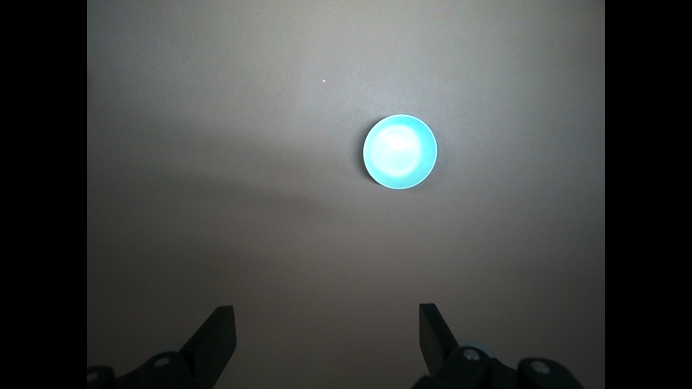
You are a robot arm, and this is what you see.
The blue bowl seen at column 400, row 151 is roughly 122 mm across.
